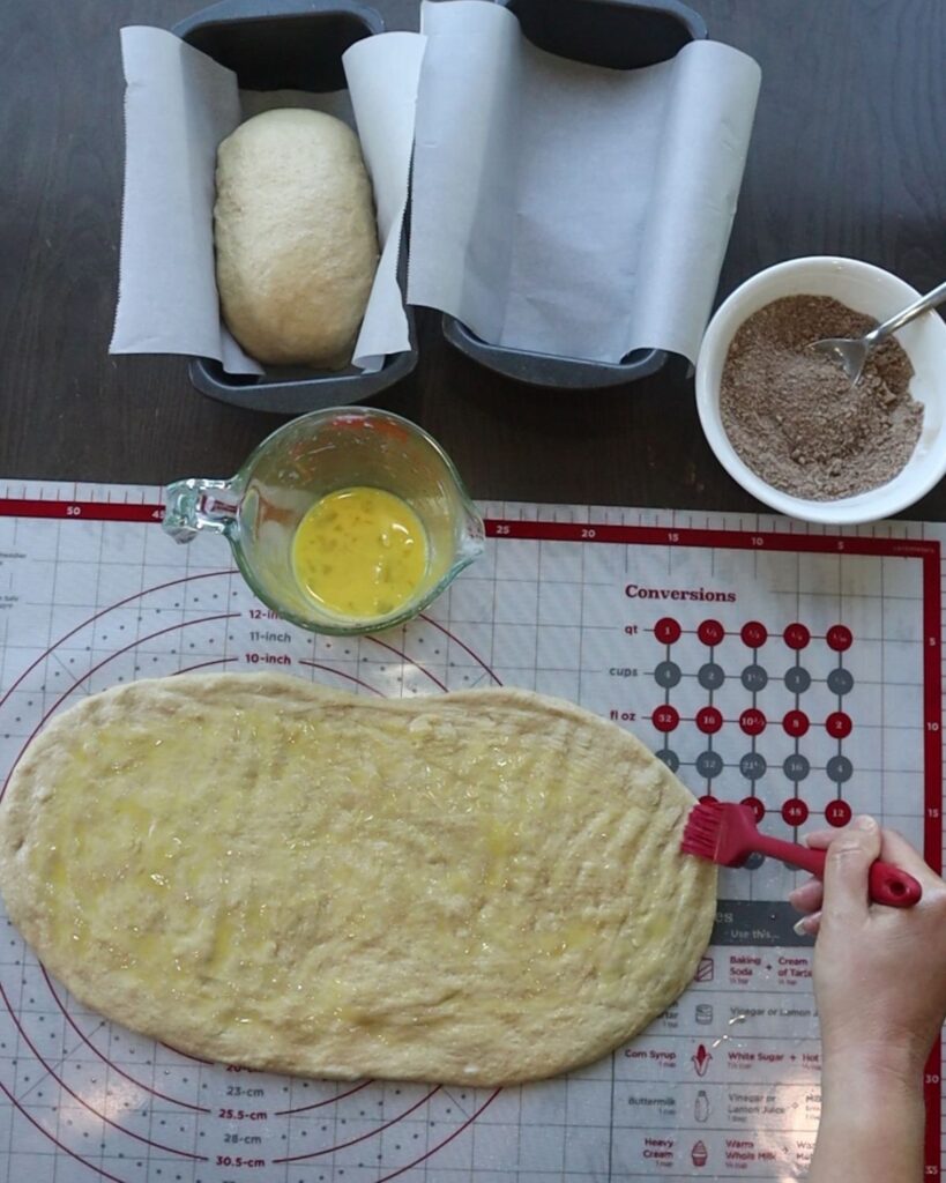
**What is the depth value of the red silicone grip @ (878, 880) (m)?**
0.897 m.

**What is the depth value of the shaped bread dough @ (295, 237) (m)?**
0.951 m.

**What is the depth value of the red silicone pastry brush @ (746, 839) (m)?**
0.961 m.

**What is the depth value of the white parchment paper @ (186, 187) (m)?**
0.956 m.

**What is the depth value of the beaten egg @ (359, 552) (m)?**
0.976 m.

**What is the depth value of the surface at (29, 84) (m)?**
1.026 m.

**How far does the camera sit from the glass measuring cup @ (310, 481) (m)?**
0.974 m.

**Tell me how far into the scene the surface at (567, 253) sits, measured from the camera. Report lengths in m.**
0.996 m.

